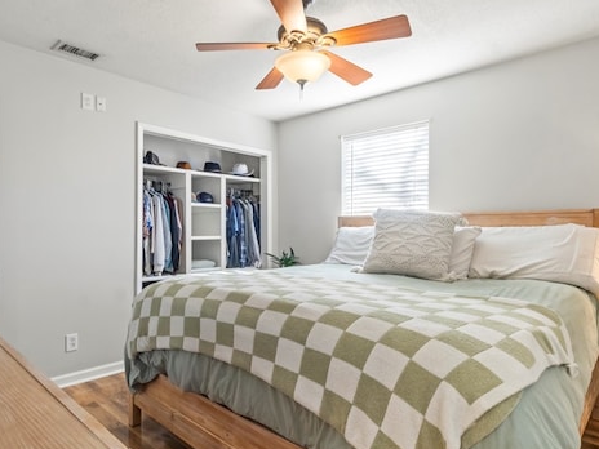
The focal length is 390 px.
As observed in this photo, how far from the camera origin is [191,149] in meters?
4.06

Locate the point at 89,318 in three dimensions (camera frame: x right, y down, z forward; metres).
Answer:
(-1.60, 0.71, 2.81)

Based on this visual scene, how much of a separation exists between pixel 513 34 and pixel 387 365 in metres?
2.46

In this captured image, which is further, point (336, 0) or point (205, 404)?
point (336, 0)

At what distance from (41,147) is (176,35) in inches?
47.5

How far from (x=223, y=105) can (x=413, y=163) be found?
188 cm

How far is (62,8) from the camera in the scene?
2.16m

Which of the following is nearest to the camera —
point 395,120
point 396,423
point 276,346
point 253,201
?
point 396,423

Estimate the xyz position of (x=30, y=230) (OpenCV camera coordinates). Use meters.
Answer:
(-1.84, 0.04, 2.53)

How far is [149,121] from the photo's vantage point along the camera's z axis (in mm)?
3255

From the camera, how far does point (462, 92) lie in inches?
126

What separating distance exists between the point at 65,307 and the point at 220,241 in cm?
162

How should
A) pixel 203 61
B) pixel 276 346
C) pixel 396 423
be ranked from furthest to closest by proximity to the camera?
pixel 203 61
pixel 276 346
pixel 396 423

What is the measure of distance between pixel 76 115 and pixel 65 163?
1.22 ft

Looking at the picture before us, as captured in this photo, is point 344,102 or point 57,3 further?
point 344,102

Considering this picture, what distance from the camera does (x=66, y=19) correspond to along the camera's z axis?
2.27 m

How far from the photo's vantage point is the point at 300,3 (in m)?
1.78

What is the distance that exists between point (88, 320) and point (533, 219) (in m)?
3.26

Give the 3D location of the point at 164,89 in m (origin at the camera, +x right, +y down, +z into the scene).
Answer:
(-1.18, -1.17, 3.37)

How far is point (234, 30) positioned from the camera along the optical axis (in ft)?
7.98

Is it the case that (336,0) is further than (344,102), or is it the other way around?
(344,102)

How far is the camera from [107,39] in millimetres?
2503

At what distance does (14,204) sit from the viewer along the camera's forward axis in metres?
2.46
